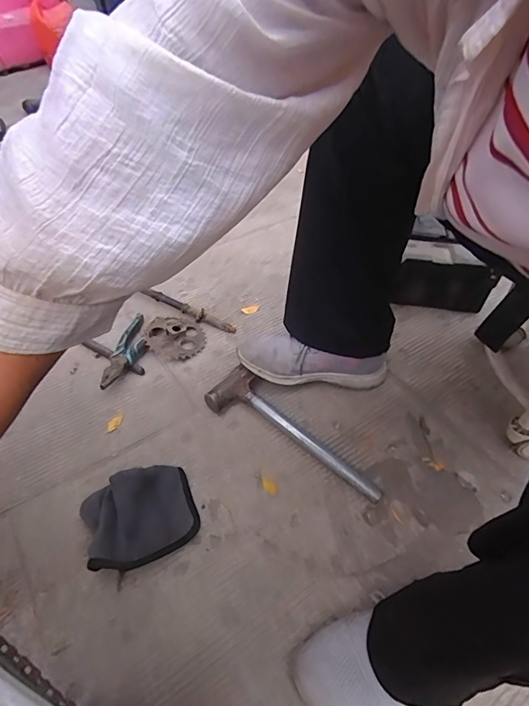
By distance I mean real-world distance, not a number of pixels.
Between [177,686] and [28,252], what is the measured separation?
1.497 ft

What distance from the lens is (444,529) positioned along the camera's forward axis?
1.772 feet

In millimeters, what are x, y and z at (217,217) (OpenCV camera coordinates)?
(-26, -74, 226)

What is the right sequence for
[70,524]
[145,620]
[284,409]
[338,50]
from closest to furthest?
[338,50] < [145,620] < [70,524] < [284,409]

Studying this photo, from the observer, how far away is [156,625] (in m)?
0.46

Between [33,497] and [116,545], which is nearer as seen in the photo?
[116,545]

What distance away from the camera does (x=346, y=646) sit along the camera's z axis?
40.8 centimetres

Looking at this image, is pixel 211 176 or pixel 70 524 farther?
pixel 70 524

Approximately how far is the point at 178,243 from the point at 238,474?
1.417 feet

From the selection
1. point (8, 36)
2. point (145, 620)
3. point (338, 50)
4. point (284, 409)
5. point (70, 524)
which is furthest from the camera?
point (8, 36)

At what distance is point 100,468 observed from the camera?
1.936 ft

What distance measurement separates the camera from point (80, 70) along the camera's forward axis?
0.20 m

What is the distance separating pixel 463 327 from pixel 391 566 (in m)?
0.47

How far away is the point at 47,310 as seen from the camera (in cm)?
21.4

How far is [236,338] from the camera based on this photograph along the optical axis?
76.9 cm

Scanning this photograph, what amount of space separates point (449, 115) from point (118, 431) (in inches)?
22.75

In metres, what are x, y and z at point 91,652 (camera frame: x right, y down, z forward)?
(-0.189, 0.327, 0.441)

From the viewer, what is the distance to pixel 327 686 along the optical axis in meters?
0.39

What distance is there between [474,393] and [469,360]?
0.07 metres

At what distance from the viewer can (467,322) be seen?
0.80 meters

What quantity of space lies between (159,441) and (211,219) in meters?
0.46

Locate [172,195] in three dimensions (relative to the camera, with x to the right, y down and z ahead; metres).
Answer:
(-0.049, -0.083, 0.218)

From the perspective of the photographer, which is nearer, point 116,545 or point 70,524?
point 116,545
